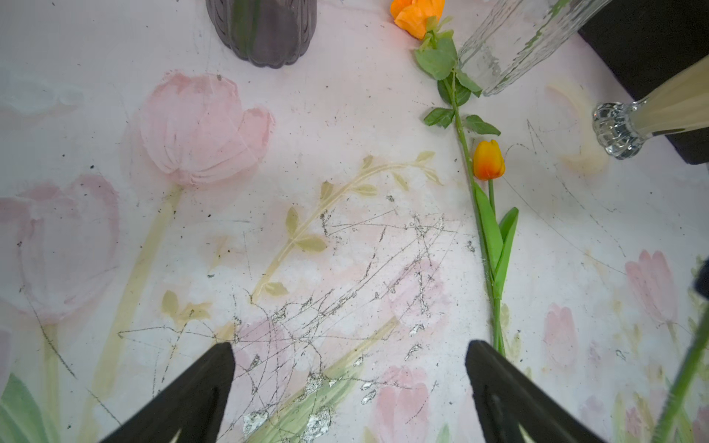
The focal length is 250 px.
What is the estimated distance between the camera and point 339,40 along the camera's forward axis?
292 mm

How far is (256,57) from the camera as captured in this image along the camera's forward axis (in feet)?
0.79

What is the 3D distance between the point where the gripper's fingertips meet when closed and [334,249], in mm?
151

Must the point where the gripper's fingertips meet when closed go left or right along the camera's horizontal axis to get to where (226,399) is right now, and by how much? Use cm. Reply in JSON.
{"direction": "left", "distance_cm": 4.6}

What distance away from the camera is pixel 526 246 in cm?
31.3

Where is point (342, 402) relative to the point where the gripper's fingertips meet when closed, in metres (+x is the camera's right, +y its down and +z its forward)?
(-0.006, 0.105, 0.125)

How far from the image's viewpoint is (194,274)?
20.7 cm

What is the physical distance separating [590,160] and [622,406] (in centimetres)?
31.2

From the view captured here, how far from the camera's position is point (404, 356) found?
24.4cm

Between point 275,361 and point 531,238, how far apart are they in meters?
0.33

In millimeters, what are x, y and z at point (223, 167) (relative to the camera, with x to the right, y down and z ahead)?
(-117, -42, 230)

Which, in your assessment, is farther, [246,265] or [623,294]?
[623,294]

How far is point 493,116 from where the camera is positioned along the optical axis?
0.34 meters

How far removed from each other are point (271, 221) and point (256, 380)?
126mm

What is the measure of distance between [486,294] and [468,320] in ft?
0.12

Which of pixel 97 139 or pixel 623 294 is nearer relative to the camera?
pixel 97 139

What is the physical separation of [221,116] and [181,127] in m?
0.04

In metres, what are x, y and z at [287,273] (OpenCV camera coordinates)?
(-0.057, 0.049, 0.228)

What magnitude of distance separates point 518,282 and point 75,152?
0.45 meters

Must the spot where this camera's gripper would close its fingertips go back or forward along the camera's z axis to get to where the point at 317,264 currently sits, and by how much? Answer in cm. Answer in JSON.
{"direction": "forward", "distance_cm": 14.2}

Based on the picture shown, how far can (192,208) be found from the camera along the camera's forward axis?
21.7cm

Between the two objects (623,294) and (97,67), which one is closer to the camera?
(97,67)

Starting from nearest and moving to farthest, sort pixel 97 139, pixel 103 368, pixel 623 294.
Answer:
pixel 103 368
pixel 97 139
pixel 623 294

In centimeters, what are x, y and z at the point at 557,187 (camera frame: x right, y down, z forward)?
(29.2, -3.7, 35.0)

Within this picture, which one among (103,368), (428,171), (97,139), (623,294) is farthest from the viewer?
(623,294)

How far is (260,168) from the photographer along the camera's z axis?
24.0 centimetres

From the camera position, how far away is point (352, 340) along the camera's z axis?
0.764 feet
